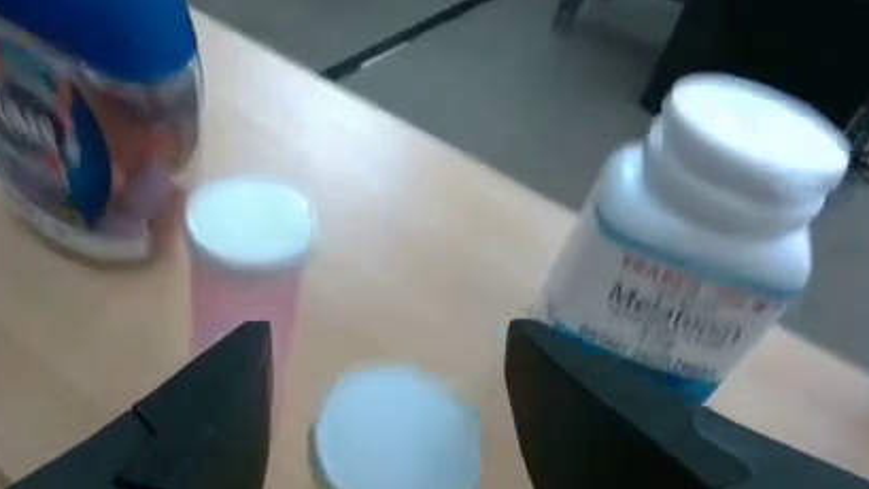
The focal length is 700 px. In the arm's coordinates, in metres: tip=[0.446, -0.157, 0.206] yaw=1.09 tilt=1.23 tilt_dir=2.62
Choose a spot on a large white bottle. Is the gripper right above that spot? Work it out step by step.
Large white bottle: at (695, 256)
Where the gripper would land: (403, 379)
Offset right in the image ≈ 0.070 m
Offset up in the image ≈ 0.045 m
Image right, in the arm's axes = (cos(yaw), sin(yaw)) = (cos(1.09), sin(1.09)) = (0.462, 0.887)
Image up, in the arm's axes = (-sin(yaw), cos(yaw)) = (-0.887, 0.462)
Move = offset right × image right + offset up × image up = 0.070 × (0.462, 0.887) + 0.045 × (-0.887, 0.462) = (-0.008, 0.083) m
Goal = tip + move = (0.446, -0.157) + (-0.008, 0.083) = (0.438, -0.074) m
Length of the move = √((-0.008)² + 0.083²) = 0.083 m
Lined up (within 0.02 m)? 0.083 ≥ 0.02, so no
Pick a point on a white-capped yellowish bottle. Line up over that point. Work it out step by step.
White-capped yellowish bottle: at (392, 441)
Where the gripper would land: (403, 379)
Offset right in the image ≈ -0.003 m
Offset up in the image ≈ -0.012 m
Image right, in the arm's axes = (cos(yaw), sin(yaw)) = (cos(1.09), sin(1.09)) = (0.462, 0.887)
Image up, in the arm's axes = (-sin(yaw), cos(yaw)) = (-0.887, 0.462)
Move = offset right × image right + offset up × image up = -0.003 × (0.462, 0.887) + (-0.012) × (-0.887, 0.462) = (0.009, -0.008) m
Goal = tip + move = (0.446, -0.157) + (0.009, -0.008) = (0.455, -0.165) m
Length of the move = √(0.009² + (-0.008)²) = 0.012 m
Lined up before the move (within 0.02 m)? 0.012 < 0.02, so yes
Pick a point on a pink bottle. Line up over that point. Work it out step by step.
Pink bottle: at (243, 245)
Where the gripper would land: (403, 379)
Offset right in the image ≈ -0.029 m
Offset up in the image ≈ 0.028 m
Image right, in the arm's axes = (cos(yaw), sin(yaw)) = (cos(1.09), sin(1.09)) = (0.462, 0.887)
Image up, in the arm's axes = (-sin(yaw), cos(yaw)) = (-0.887, 0.462)
Move = offset right × image right + offset up × image up = -0.029 × (0.462, 0.887) + 0.028 × (-0.887, 0.462) = (-0.038, -0.013) m
Goal = tip + move = (0.446, -0.157) + (-0.038, -0.013) = (0.408, -0.170) m
Length of the move = √((-0.038)² + (-0.013)²) = 0.040 m
Lined up before the move (within 0.02 m)? 0.040 ≥ 0.02, so no
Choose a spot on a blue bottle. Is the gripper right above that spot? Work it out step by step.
Blue bottle: at (73, 64)
Where the gripper would land: (403, 379)
Offset right in the image ≈ -0.073 m
Offset up in the image ≈ 0.075 m
Image right, in the arm's axes = (cos(yaw), sin(yaw)) = (cos(1.09), sin(1.09)) = (0.462, 0.887)
Image up, in the arm's axes = (-sin(yaw), cos(yaw)) = (-0.887, 0.462)
Move = offset right × image right + offset up × image up = -0.073 × (0.462, 0.887) + 0.075 × (-0.887, 0.462) = (-0.100, -0.030) m
Goal = tip + move = (0.446, -0.157) + (-0.100, -0.030) = (0.346, -0.187) m
Length of the move = √((-0.100)² + (-0.030)²) = 0.104 m
Lined up (within 0.02 m)? 0.104 ≥ 0.02, so no
